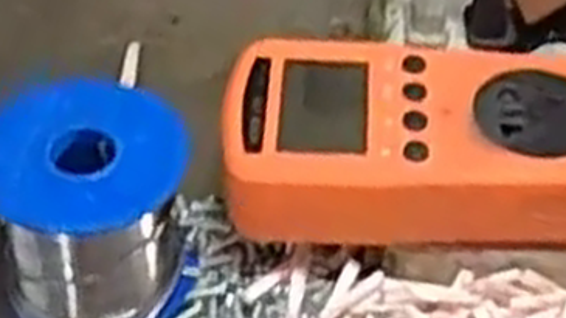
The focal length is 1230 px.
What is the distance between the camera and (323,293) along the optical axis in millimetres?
408

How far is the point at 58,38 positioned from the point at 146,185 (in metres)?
0.145

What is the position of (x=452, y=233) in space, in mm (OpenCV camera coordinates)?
(53, 23, 383)

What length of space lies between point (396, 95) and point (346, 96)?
16mm

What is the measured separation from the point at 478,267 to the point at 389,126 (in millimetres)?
58

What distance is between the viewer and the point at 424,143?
1.264 feet

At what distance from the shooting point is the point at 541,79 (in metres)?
0.407

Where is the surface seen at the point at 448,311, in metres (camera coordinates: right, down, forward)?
(0.054, 0.050, 0.403)

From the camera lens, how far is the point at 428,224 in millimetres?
383

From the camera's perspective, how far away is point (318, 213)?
1.250 feet

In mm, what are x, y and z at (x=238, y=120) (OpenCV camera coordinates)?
(-14, -12, 394)

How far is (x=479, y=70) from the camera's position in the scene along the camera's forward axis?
1.340ft

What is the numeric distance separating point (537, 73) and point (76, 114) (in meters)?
0.152

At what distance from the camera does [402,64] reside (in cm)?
41.1

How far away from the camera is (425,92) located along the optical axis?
40.2 cm

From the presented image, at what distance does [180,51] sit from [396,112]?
5.72 inches

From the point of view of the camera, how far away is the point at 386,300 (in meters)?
0.406
